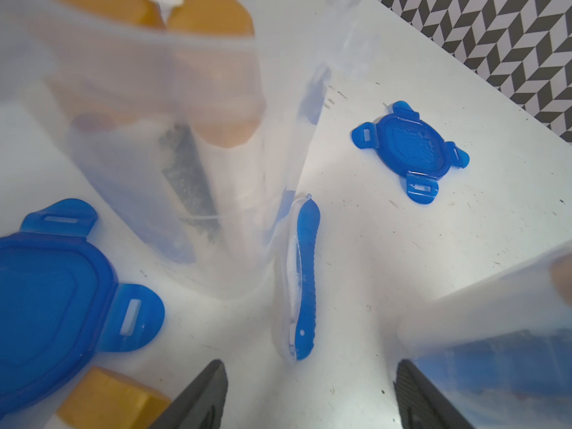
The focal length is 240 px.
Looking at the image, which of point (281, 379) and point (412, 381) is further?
point (281, 379)

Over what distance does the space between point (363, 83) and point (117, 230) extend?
300 millimetres

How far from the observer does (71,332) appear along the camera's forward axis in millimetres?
125

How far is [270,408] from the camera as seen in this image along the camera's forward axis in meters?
0.12

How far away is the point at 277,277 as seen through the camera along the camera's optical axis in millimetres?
163

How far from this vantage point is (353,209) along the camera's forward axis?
0.669 feet

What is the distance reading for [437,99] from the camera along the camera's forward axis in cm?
32.3

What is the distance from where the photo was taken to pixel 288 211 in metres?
0.19

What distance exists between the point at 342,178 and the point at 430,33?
0.43 metres

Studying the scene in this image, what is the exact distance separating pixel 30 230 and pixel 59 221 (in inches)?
0.52

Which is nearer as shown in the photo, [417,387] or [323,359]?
[417,387]

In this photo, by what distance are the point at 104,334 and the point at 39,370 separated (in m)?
0.03

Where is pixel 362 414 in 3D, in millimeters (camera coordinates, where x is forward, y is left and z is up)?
(130, -44, -108)

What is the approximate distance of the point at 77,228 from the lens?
15.4cm

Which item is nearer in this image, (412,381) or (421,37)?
(412,381)

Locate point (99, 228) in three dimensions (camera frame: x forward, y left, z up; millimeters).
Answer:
(161, 118, -9)

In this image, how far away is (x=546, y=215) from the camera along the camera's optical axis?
249 mm

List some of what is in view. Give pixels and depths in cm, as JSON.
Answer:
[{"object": "blue toothbrush", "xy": [302, 279], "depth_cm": 15.9}]
